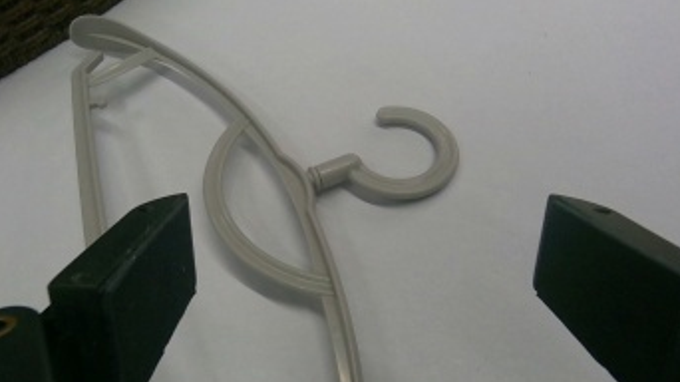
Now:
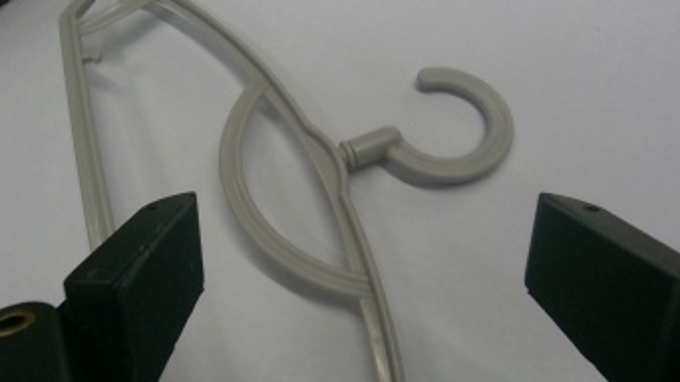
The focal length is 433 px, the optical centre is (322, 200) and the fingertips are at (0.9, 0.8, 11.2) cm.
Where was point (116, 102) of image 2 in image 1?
[116, 142]
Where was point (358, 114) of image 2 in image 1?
[325, 145]
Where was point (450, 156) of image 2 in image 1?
[403, 177]
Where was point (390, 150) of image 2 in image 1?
[351, 173]
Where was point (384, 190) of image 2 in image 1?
[347, 208]
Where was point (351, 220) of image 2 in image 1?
[316, 231]
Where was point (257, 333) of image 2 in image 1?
[232, 333]
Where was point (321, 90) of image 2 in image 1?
[293, 127]
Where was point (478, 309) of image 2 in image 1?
[430, 306]
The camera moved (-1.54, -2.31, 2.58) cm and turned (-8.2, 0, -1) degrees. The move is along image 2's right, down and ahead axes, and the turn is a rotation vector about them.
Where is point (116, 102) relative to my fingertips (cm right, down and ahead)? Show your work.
Same point in image 1: (116, 142)
Lens distortion: small
Without the rotation = (116, 142) rotated by (8.2, 0, 1) degrees = (111, 73)
Shift in y = 73 - 102 = -29 px
Pixels from centre = 73 - 200 = -127 px
Depth = (focal length * move down - pixels from centre * move ahead) / shift = (433 * (-2.31) - (-127) * 2.58) / (-29) = (-1000.23 - (-327.66)) / (-29) = -672.57 / (-29) = 23.2 cm
Right of the camera = (x - centre x) * depth / focal length = (116 - 322) * 23.2 / 433 = -11.0 cm
Down from the camera = (y - centre y) * depth / focal length = (102 - 200) * 23.2 / 433 = -5.3 cm
From the fingertips = (right, down, depth) - fingertips = (-11.0, -5.3, 23.2) - (0.9, 0.8, 11.2) = (-11.9, -6.1, 12.0) cm
Between the fingers? no
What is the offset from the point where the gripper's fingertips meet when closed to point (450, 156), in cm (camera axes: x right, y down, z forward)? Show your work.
Same point in image 1: (403, 177)
Lens distortion: small
Without the rotation = (403, 177) rotated by (8.2, 0, 1) degrees = (405, 115)
Shift in x = 405 - 450 = -45 px
Pixels from centre = 405 - 322 = 83 px
Depth = (focal length * move right - pixels from centre * move ahead) / shift = (433 * (-1.54) - 83 * 2.58) / (-45) = (-666.82 - 214.14) / (-45) = -880.96 / (-45) = 19.6 cm
Right of the camera = (x - centre x) * depth / focal length = (450 - 322) * 19.6 / 433 = 5.8 cm
Down from the camera = (y - centre y) * depth / focal length = (156 - 200) * 19.6 / 433 = -2.0 cm
From the fingertips = (right, down, depth) - fingertips = (5.8, -2.0, 19.6) - (0.9, 0.8, 11.2) = (4.9, -2.8, 8.4) cm
Between the fingers? no
